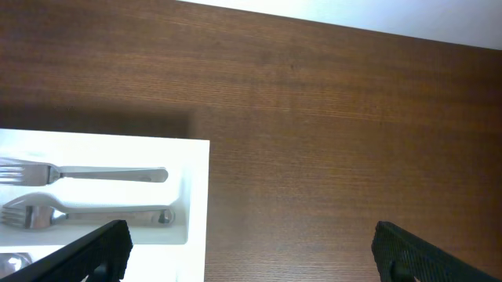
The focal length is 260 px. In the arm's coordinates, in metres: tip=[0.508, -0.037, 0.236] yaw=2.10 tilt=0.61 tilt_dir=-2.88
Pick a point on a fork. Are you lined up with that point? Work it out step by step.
Fork: pixel (27, 175)
Spot straight below the gripper: (215, 195)
Error right in the image: about -0.220 m
Error up in the image: about 0.023 m
Image right, in the arm's axes = (cos(yaw), sin(yaw)) = (cos(2.10), sin(2.10)) = (-0.505, 0.863)
Image up, in the arm's axes = (-sin(yaw), cos(yaw)) = (-0.863, -0.505)
Move = error right * image right + error up * image up = -0.220 * (-0.505, 0.863) + 0.023 * (-0.863, -0.505) = (0.091, -0.201) m
Goal = tip + move = (0.508, -0.037) + (0.091, -0.201) = (0.599, -0.238) m
Length of the move = sqrt(0.091^2 + (-0.201)^2) = 0.221 m
Lined up (within 0.02 m)? 0.221 >= 0.02, so no
